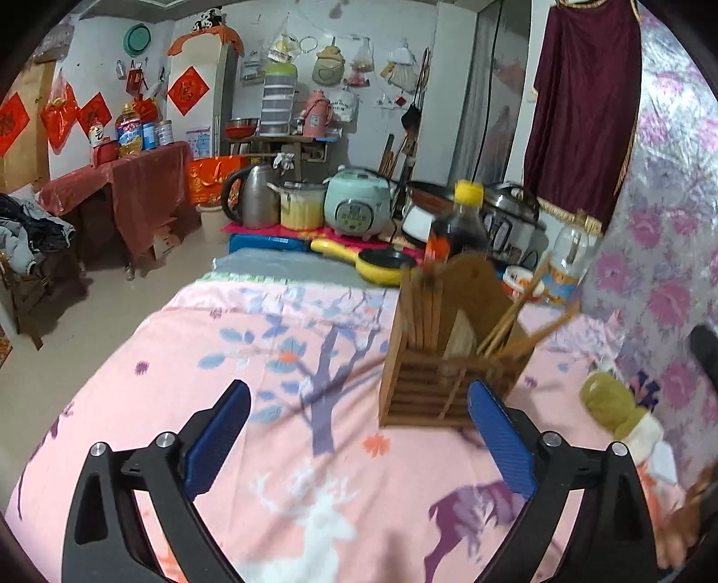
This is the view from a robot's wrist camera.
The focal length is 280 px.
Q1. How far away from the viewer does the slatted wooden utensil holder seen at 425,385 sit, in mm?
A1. 267 millimetres

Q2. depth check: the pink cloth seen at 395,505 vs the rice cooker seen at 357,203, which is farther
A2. the rice cooker

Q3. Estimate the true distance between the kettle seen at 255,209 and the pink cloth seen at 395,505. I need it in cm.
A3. 90.5 centimetres

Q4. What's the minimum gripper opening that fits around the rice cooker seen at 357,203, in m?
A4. 0.210 metres

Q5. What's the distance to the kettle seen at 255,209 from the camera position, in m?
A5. 0.847 metres

